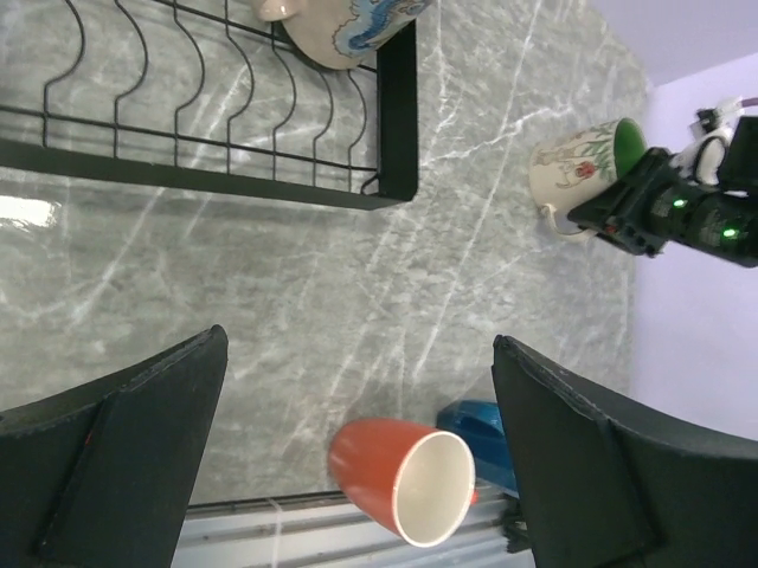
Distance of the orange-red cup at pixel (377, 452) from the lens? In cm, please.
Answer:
Along the camera's viewing axis, the orange-red cup at pixel (377, 452) is 34.6 centimeters out.
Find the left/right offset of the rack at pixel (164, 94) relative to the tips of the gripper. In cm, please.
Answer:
I need to move sideways to line up with the rack at pixel (164, 94), and the move is 14.6 centimeters left.
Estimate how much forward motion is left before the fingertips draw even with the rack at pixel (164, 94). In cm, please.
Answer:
Only counting the approach direction, the rack at pixel (164, 94) is forward of the fingertip plane by 22.5 centimeters.
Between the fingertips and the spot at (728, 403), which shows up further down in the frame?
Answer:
The spot at (728, 403) is further down in the frame.
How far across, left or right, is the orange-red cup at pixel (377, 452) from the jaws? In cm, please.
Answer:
Measured sideways from the fingers, the position of the orange-red cup at pixel (377, 452) is 0.5 centimeters right.
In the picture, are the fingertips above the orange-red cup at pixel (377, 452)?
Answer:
Yes.
